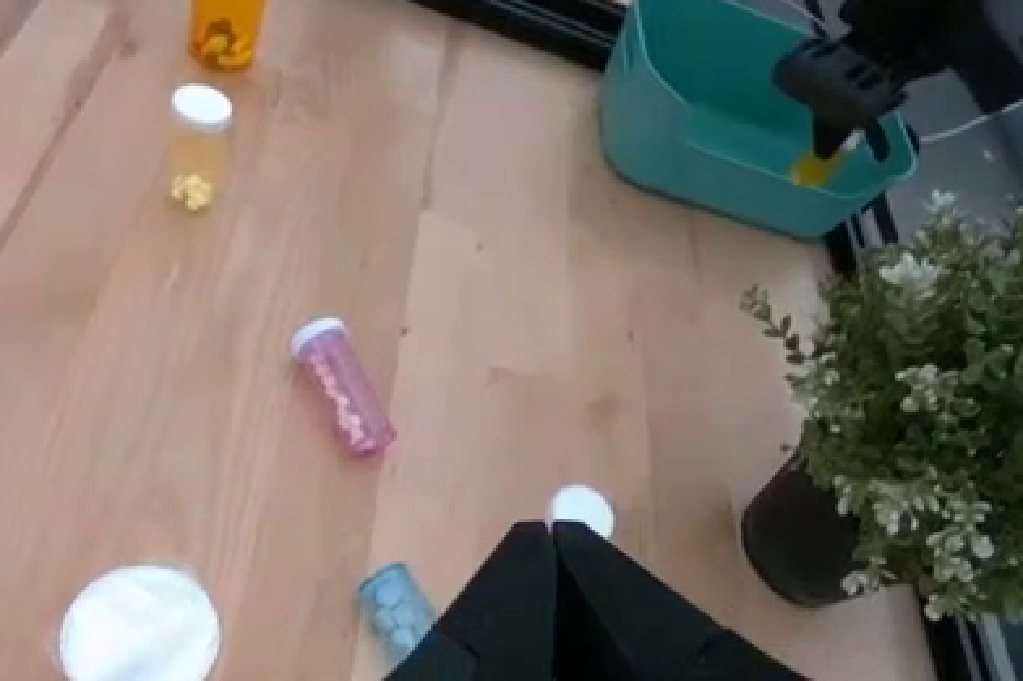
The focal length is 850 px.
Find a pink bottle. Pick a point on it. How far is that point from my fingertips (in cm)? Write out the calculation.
Where the fingertips would meet: pixel (544, 554), depth: about 10.9 cm
Pink bottle: pixel (322, 350), depth: about 38.6 cm
Ahead = object depth - fingertip depth = 38.6 - 10.9 = 27.7 cm
Right of the fingertips: about -7.5 cm
Down from the fingertips: about -4.6 cm
Total distance = sqrt(ahead^2 + right^2 + down^2) = sqrt(27.7^2 + (-7.5)^2 + (-4.6)^2) = 29.1 cm
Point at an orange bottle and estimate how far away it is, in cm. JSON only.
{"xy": [212, 48], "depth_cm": 48.6}
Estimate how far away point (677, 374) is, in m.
0.483
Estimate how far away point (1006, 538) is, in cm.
29.2
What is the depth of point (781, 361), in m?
0.523
